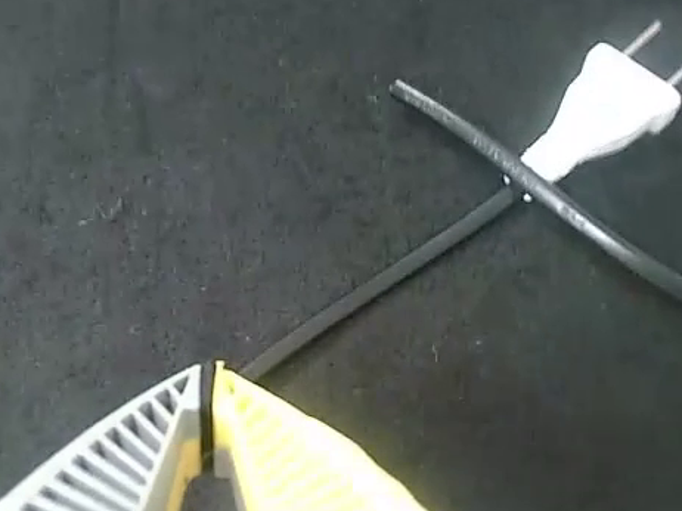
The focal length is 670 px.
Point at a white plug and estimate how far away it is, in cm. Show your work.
Position in the image: (617, 101)
Edge pixels: (573, 81), (655, 134)
Size in pixels = sqrt((655 - 573)^2 + (134 - 81)^2) = 98 px
Actual size: about 2.4 cm
Depth = focal length * actual size / size in pixels = 670 * 2.4 / 98 = 16.4 cm
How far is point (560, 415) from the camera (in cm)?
14.8
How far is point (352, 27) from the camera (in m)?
0.195
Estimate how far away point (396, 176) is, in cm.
17.6
